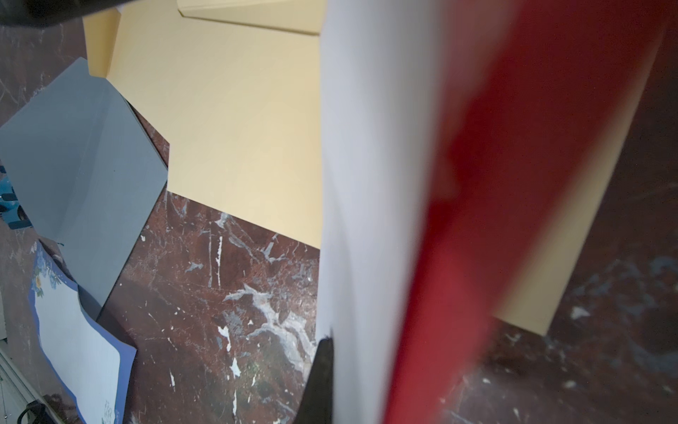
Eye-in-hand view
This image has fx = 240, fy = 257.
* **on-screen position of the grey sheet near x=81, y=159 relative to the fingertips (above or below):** Above.
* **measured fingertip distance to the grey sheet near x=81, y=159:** 0.300 metres.
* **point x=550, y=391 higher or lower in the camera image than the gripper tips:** Lower.
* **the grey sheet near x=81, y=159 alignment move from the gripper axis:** 0.248 metres to the left, 0.028 metres up.
